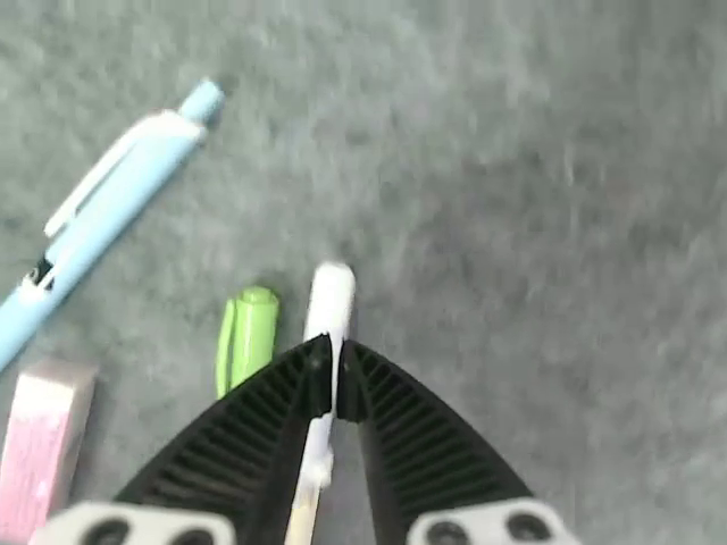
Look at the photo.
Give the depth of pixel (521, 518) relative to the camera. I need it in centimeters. about 7.6 cm
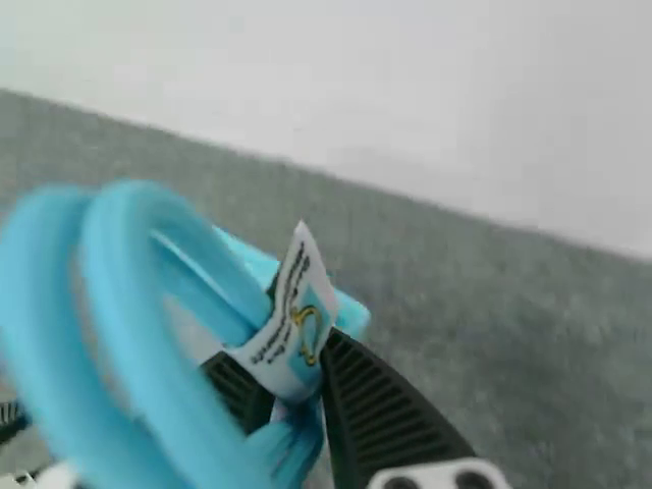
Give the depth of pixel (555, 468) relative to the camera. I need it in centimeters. about 33.5 cm
